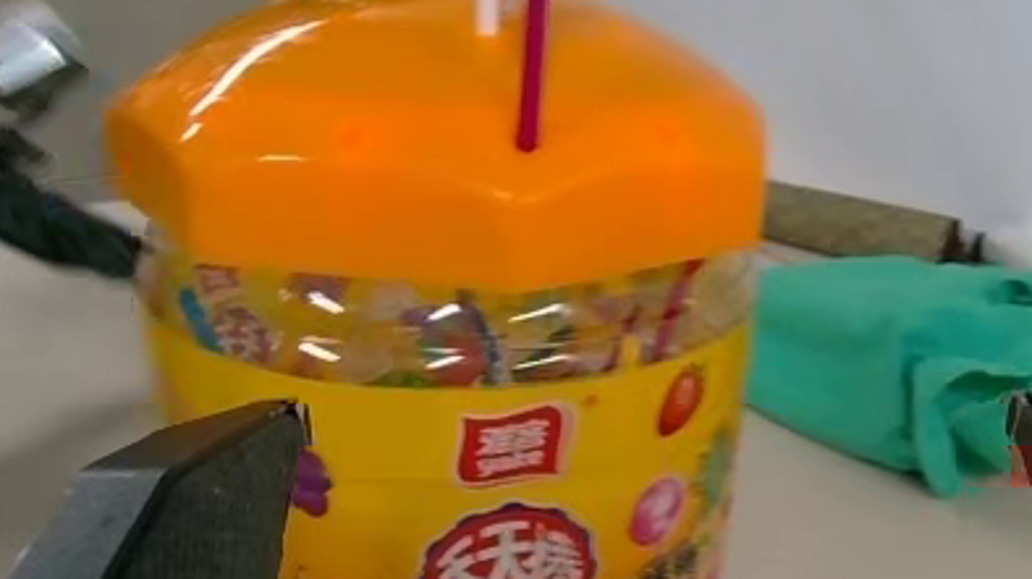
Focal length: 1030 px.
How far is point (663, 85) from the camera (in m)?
0.190
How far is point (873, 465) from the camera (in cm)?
48.0
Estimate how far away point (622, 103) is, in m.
0.179
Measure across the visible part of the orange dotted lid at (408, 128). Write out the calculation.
Real span ≈ 12.1 cm
Edges: (114, 106), (762, 156)
Span in the image = √((762 - 114)² + (156 - 106)²) = 650 px
